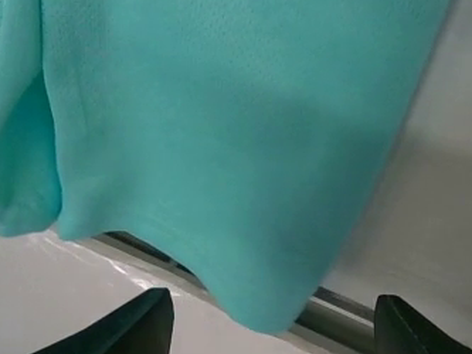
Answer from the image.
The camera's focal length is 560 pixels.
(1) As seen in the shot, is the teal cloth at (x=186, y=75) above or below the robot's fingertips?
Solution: Above
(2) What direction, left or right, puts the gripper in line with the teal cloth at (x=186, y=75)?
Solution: Left
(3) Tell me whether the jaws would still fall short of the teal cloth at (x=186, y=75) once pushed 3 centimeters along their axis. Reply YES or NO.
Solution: YES
